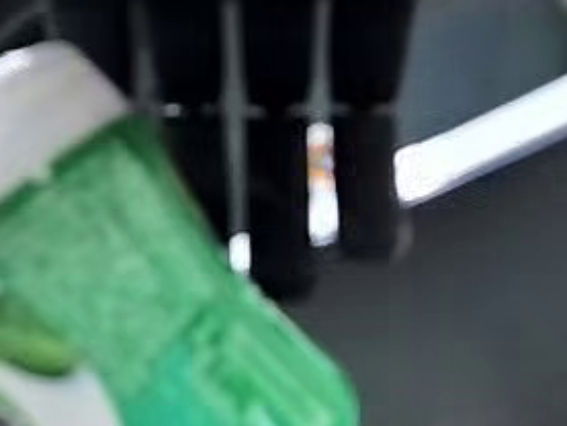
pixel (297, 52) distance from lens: 10.9 centimetres
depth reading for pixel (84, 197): 8.2 centimetres
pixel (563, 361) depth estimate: 60.0 centimetres
